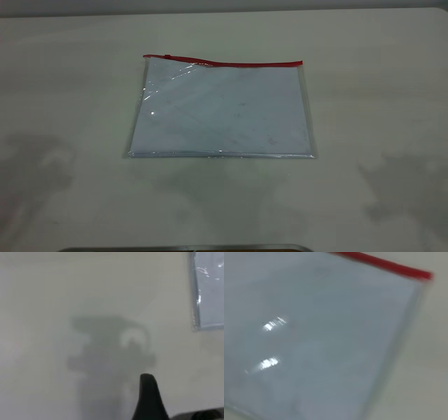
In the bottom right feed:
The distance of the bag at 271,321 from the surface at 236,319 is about 40 mm.
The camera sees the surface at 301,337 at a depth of 466 mm.
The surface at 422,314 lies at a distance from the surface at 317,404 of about 150 mm.
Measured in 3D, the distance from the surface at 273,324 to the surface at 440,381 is 188 mm.
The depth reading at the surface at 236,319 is 479 mm.
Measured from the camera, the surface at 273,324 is 474 mm away.
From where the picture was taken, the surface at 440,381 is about 437 mm away.
